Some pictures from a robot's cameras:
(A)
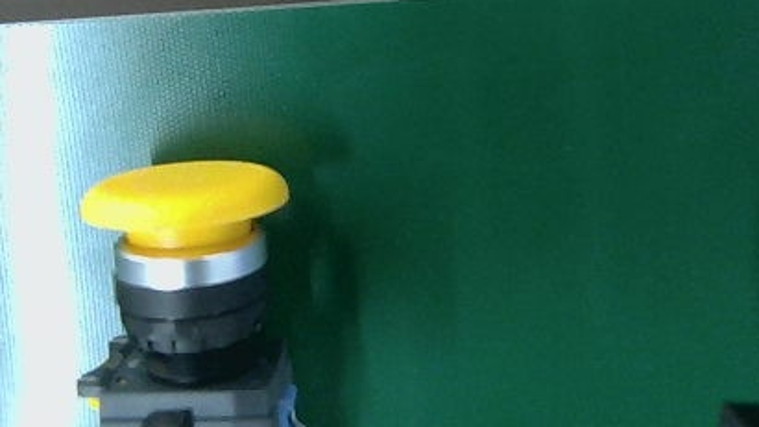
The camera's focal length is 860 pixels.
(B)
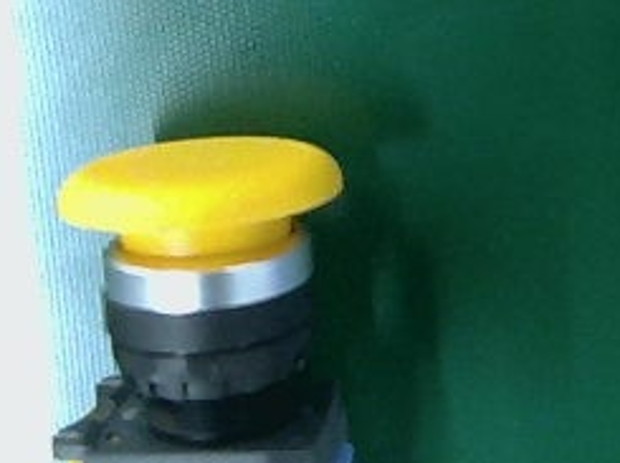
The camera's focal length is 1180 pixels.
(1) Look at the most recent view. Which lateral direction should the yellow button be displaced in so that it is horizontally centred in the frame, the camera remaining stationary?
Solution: right
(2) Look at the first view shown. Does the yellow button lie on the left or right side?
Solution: left
